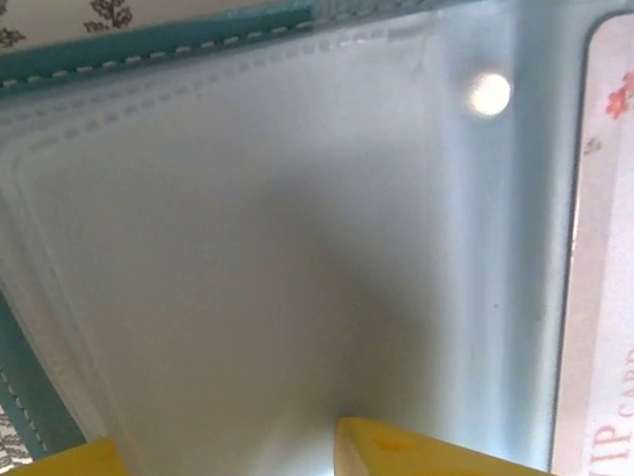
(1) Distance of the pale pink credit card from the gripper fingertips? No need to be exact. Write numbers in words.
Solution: Seven centimetres.
